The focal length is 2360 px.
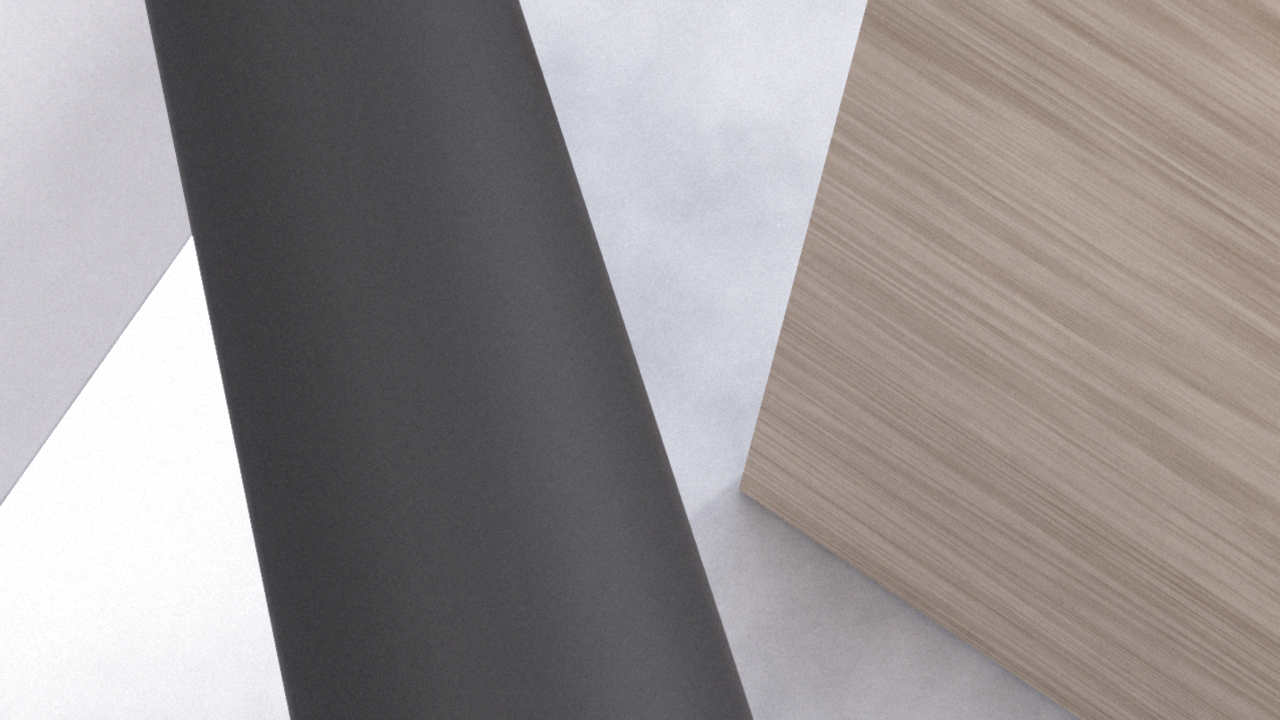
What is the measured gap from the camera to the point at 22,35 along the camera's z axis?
1738mm

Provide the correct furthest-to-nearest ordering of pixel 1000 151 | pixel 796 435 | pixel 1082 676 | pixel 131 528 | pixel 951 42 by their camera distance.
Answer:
1. pixel 131 528
2. pixel 1082 676
3. pixel 796 435
4. pixel 1000 151
5. pixel 951 42

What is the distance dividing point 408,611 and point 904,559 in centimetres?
62.5

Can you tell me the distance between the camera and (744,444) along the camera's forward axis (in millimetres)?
971

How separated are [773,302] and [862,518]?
0.494ft

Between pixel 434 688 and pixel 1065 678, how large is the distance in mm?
657

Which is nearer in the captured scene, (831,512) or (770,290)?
(831,512)

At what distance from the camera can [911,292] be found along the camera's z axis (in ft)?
1.92

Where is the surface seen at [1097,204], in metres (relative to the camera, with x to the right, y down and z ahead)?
(0.089, -0.030, 0.459)

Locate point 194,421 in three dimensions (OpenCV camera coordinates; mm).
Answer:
(-184, 25, 972)

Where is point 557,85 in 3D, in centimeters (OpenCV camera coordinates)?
(-3.5, -11.7, 100.6)

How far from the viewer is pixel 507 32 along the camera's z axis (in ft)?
1.09

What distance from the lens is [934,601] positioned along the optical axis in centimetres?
91.5

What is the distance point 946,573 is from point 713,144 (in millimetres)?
237

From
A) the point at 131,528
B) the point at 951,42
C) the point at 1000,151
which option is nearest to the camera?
the point at 951,42

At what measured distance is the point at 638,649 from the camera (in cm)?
26.8

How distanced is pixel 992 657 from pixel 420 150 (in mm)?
675

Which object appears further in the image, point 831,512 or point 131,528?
point 131,528

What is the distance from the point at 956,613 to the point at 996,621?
35 mm

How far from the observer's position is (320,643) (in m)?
0.28

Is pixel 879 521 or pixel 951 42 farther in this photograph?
pixel 879 521

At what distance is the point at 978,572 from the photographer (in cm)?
82.0

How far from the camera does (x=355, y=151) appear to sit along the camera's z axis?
30.6 centimetres
